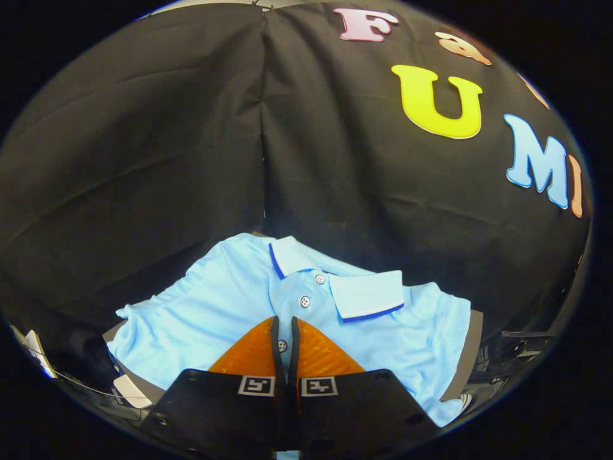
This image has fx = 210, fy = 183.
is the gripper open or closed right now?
the gripper looks nearly closed, with only a small gap between its fingertips.
What is the Euclidean distance between the light blue polo shirt at (x=234, y=306) and the black cloth wall at (x=131, y=160)? (in cm) No need to be exact. Format: JSON
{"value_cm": 53}
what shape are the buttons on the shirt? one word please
round
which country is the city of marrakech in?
marrakech is in morocco.
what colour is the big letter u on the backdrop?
bright yellow
